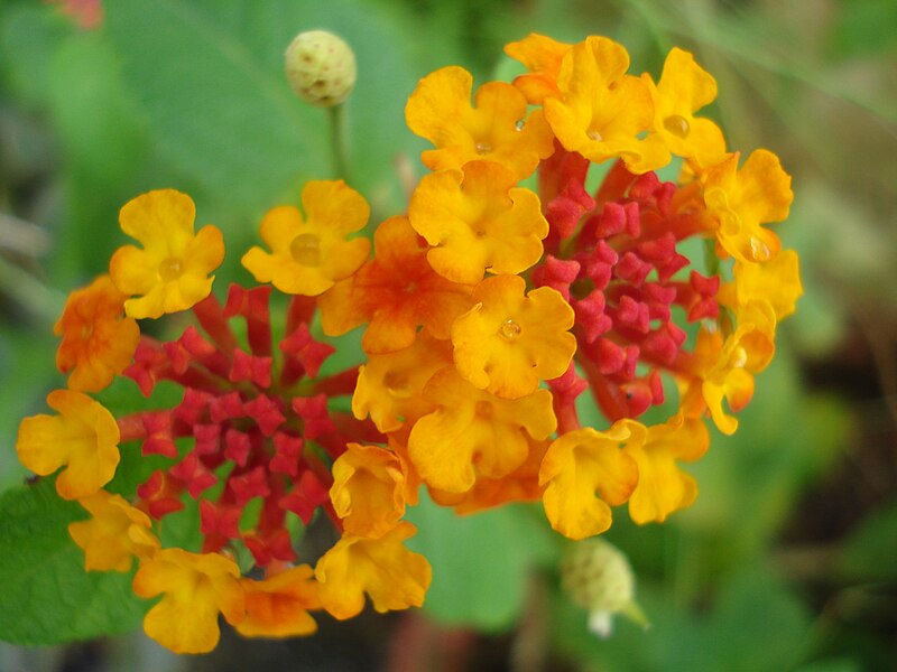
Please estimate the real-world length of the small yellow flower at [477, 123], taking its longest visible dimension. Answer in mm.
My estimate is 11 mm.
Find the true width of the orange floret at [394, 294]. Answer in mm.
Somewhere near 10 mm.
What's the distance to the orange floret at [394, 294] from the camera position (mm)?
Somewhere near 93 mm.
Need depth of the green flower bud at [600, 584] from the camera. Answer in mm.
The green flower bud at [600, 584] sits about 114 mm away.
